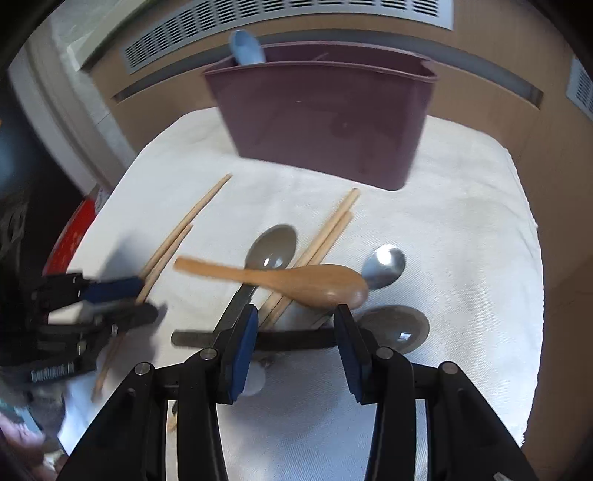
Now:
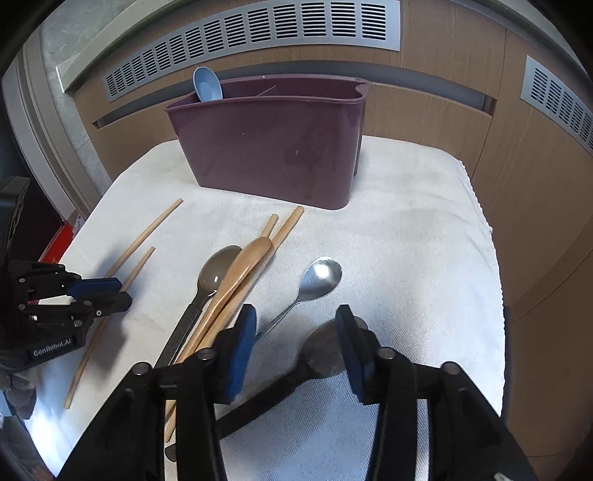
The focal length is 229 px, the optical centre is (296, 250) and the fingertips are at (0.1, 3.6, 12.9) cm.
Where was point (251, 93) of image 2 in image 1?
[299, 58]
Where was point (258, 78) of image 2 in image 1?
[305, 43]
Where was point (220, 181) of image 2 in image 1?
[265, 152]
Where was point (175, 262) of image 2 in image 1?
[218, 241]
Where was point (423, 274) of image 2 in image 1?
[480, 268]
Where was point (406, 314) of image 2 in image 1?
[464, 308]
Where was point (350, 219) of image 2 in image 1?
[409, 203]
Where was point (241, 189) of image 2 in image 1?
[289, 161]
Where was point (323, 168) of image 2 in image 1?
[382, 145]
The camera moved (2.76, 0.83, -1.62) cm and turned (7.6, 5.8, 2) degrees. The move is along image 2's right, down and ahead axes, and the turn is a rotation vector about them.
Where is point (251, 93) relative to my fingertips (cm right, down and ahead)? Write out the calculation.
Match in image 1: (299, 58)
Lens distortion: too large to triangulate
Estimated depth ≈ 19.7 cm
Right of the camera ≈ -4.8 cm
Down from the camera ≈ -16.7 cm
Offset = (right, down, depth) − fingertips = (-4.8, -16.7, 19.7) − (0.1, 3.6, 12.9) = (-4.9, -20.3, 6.8) cm
Between the fingers? no
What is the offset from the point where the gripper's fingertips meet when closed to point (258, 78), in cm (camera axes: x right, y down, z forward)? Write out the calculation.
Match in image 1: (305, 43)
Lens distortion: too large to triangulate
Estimated depth ≈ 18.6 cm
Right of the camera ≈ -4.0 cm
Down from the camera ≈ -18.0 cm
Offset = (right, down, depth) − fingertips = (-4.0, -18.0, 18.6) − (0.1, 3.6, 12.9) = (-4.1, -21.6, 5.7) cm
Between the fingers? no
